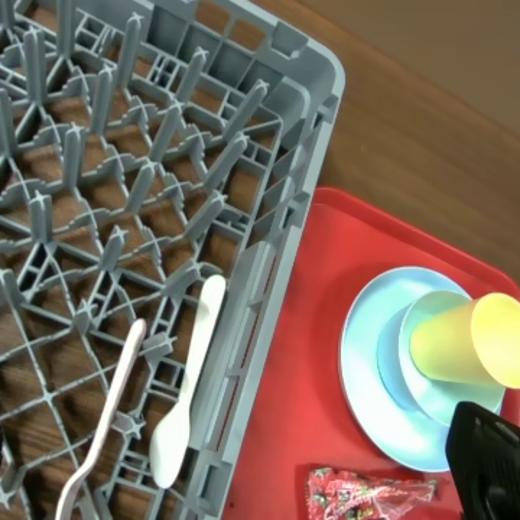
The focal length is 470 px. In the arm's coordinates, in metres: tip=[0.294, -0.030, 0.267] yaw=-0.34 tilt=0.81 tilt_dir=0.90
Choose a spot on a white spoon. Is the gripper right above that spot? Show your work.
White spoon: at (192, 383)
Spot straight below the gripper: (101, 410)
Offset right in the picture ≈ 0.063 m
Offset up in the picture ≈ 0.020 m
Picture right, in the arm's axes = (cos(yaw), sin(yaw)) = (cos(-0.34), sin(-0.34)) = (0.943, -0.333)
Picture up, in the arm's axes = (-sin(yaw), cos(yaw)) = (0.333, 0.943)
Move = offset right × picture right + offset up × picture up = 0.063 × (0.943, -0.333) + 0.020 × (0.333, 0.943) = (0.066, -0.002) m
Goal = tip + move = (0.294, -0.030) + (0.066, -0.002) = (0.360, -0.032) m
Length of the move = √(0.066² + (-0.002)²) = 0.066 m
Lined up (within 0.02 m)? 0.066 ≥ 0.02, so no
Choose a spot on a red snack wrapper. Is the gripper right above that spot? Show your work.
Red snack wrapper: at (361, 496)
Spot straight below the gripper: (101, 410)
Offset right in the picture ≈ 0.219 m
Offset up in the picture ≈ -0.067 m
Picture right, in the arm's axes = (cos(yaw), sin(yaw)) = (cos(-0.34), sin(-0.34)) = (0.943, -0.333)
Picture up, in the arm's axes = (-sin(yaw), cos(yaw)) = (0.333, 0.943)
Move = offset right × picture right + offset up × picture up = 0.219 × (0.943, -0.333) + (-0.067) × (0.333, 0.943) = (0.184, -0.136) m
Goal = tip + move = (0.294, -0.030) + (0.184, -0.136) = (0.478, -0.166) m
Length of the move = √(0.184² + (-0.136)²) = 0.229 m
Lined up (within 0.02 m)? 0.229 ≥ 0.02, so no
